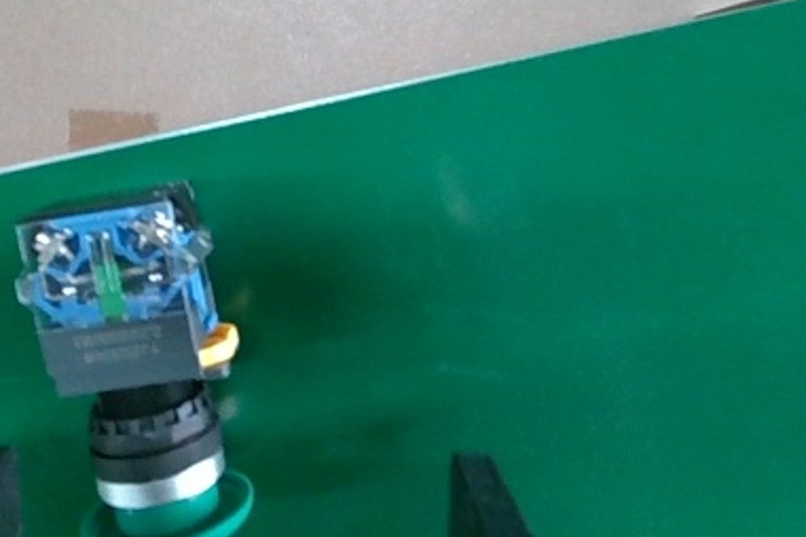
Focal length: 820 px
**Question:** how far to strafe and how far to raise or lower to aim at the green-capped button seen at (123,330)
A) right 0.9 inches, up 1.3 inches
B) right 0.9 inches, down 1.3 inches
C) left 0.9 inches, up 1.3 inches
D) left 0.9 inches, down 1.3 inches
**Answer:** C

